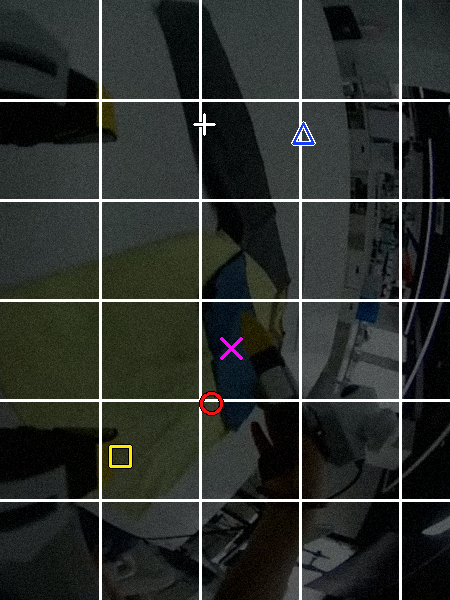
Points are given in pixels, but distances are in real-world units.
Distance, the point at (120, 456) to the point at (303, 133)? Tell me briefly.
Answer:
Approximately 24.2 inches.
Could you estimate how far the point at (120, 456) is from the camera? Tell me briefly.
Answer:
It's 8.6 inches away.
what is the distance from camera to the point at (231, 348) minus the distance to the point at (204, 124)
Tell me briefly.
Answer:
Something like 5.3 inches.
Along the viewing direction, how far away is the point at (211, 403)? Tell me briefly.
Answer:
13.4 inches, roughly.
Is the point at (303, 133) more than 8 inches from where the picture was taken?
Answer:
yes
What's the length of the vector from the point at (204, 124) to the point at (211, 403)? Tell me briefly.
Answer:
approx 14.1 inches
